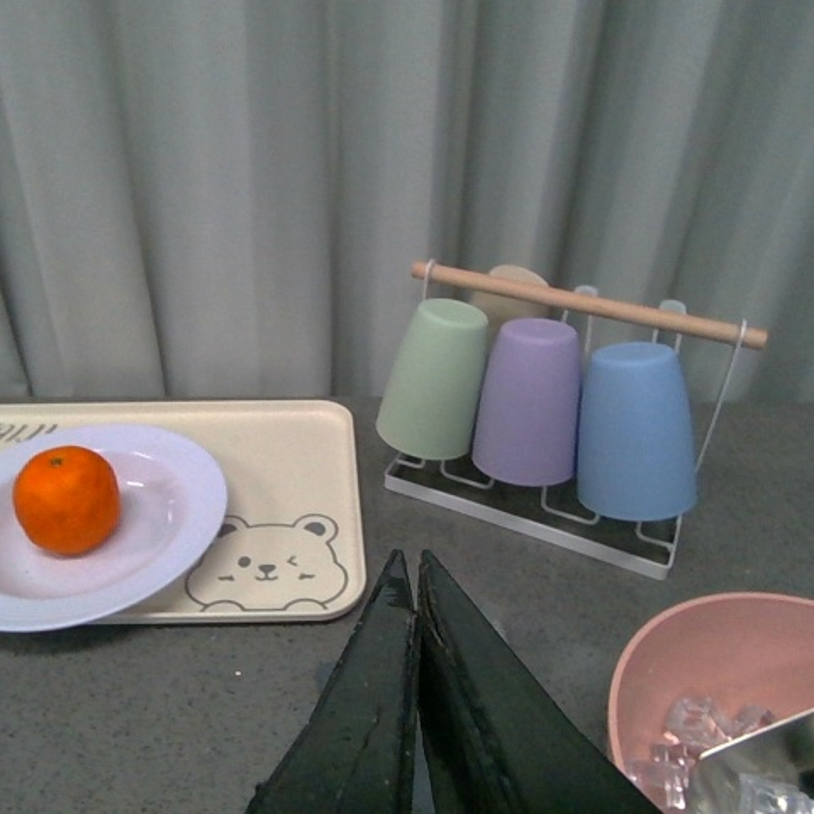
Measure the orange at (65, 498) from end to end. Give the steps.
Actual size ≈ 7.9 cm
Endpoints: (53, 448), (80, 553)
Apparent size = √((80 − 53)² + (553 − 448)²) = 108 px
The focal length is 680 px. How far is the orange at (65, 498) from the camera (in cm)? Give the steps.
Distance from the camera = focal length × actual size ÷ apparent size = 680 × 7.9 ÷ 108 = 49.7 cm
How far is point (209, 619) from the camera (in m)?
0.446
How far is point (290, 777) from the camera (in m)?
0.061
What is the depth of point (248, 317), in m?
0.664
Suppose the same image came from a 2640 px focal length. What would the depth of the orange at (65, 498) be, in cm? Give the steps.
Distance from the camera = focal length × actual size ÷ apparent size = 2640 × 7.9 ÷ 108 = 193.1 cm
